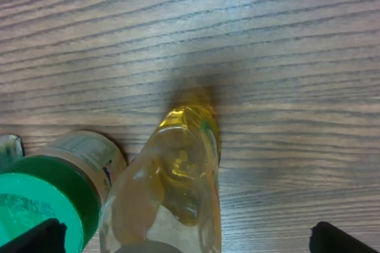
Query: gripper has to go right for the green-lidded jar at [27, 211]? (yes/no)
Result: No
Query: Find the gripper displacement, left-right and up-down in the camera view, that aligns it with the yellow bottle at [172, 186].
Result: Left: 0.8 cm, up: 1.1 cm
